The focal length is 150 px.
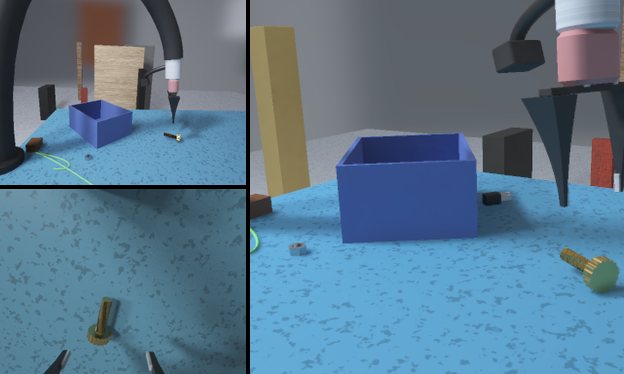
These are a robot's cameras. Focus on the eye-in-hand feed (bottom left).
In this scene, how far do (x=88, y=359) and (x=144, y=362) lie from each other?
0.080 m

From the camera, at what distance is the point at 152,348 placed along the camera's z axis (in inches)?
8.36

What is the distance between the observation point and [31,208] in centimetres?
15.7

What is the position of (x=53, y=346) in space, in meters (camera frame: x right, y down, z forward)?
(-0.096, 0.090, 0.213)

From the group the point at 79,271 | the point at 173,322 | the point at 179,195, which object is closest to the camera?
the point at 179,195

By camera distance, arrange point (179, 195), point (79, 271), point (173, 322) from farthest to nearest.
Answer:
point (173, 322) > point (79, 271) > point (179, 195)

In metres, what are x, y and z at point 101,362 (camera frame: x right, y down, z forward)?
(-0.031, 0.115, 0.221)

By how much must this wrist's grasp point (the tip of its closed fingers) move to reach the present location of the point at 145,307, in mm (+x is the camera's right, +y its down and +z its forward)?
(40, -26, 64)

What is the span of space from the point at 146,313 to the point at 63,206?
152 mm

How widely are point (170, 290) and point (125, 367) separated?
132 millimetres

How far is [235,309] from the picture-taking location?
192 mm

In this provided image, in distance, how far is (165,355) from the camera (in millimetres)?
216

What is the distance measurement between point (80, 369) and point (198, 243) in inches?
9.08

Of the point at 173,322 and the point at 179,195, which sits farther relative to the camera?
the point at 173,322

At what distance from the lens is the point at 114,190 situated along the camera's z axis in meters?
0.151

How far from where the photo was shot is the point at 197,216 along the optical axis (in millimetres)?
158

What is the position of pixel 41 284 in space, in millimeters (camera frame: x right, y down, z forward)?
(-97, 3, 183)

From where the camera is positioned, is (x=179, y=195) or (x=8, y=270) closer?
(x=179, y=195)

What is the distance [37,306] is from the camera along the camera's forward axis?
193 millimetres

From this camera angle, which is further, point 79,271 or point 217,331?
point 217,331

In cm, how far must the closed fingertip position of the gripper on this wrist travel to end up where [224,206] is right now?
17.7

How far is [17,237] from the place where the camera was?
0.166 m

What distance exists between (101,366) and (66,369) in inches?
2.00

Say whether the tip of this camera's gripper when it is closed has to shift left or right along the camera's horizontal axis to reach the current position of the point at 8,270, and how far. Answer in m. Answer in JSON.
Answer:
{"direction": "left", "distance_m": 0.120}

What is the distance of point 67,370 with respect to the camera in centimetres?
22.7
